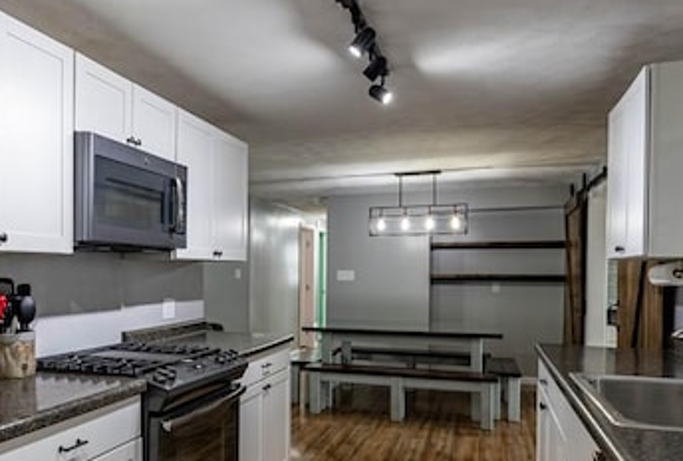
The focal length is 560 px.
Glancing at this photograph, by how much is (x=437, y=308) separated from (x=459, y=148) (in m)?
3.07

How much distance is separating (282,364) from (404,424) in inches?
82.3

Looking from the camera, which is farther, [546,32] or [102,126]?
[546,32]

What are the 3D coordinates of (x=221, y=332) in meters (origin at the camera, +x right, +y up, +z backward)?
(-0.84, -0.71, -3.70)

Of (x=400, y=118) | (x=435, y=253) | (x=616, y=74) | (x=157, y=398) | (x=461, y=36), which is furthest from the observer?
(x=435, y=253)

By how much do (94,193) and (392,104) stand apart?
82.6 inches

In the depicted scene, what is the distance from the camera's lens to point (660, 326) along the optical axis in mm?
3291

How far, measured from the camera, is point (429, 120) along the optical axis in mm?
4066

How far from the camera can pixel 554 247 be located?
723 centimetres

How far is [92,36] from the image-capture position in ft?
8.02

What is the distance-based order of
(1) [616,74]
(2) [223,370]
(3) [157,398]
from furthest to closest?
(1) [616,74] → (2) [223,370] → (3) [157,398]

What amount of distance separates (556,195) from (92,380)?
6.49m

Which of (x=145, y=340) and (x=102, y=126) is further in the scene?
(x=145, y=340)

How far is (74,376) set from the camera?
1896 millimetres

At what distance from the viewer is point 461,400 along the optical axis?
19.7 ft

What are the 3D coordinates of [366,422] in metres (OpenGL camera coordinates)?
(0.20, -1.75, -4.99)

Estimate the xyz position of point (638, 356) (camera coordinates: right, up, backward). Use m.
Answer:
(1.44, -0.64, -2.97)

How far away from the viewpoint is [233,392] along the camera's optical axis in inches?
93.0

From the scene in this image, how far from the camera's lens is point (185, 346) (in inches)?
107

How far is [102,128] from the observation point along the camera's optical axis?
2.28 m

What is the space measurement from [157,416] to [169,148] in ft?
4.73

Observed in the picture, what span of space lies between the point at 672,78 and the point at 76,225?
2442 millimetres
